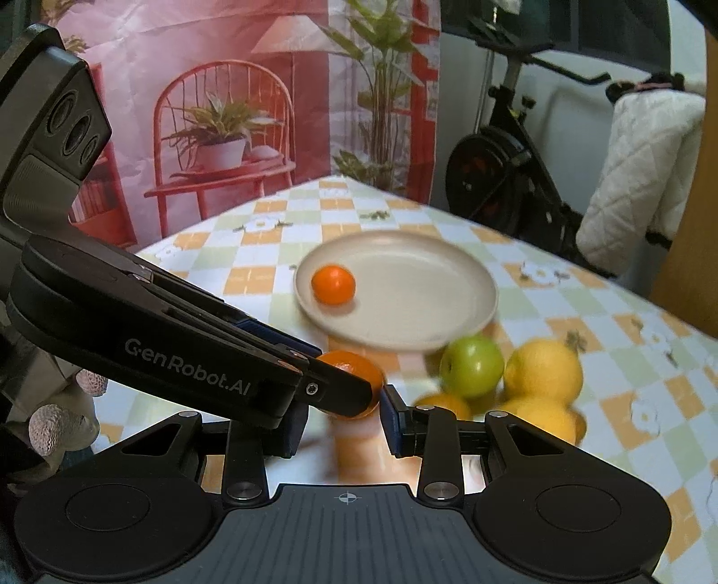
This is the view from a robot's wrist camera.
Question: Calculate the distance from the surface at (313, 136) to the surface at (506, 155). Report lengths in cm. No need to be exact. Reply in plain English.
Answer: Best guess: 68 centimeters.

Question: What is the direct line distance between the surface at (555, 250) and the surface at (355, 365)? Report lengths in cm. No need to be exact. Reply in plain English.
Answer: I'd say 109 centimeters.

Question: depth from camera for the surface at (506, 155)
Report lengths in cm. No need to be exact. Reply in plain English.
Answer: About 101 centimeters.

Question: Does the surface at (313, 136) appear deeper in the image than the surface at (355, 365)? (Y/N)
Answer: Y

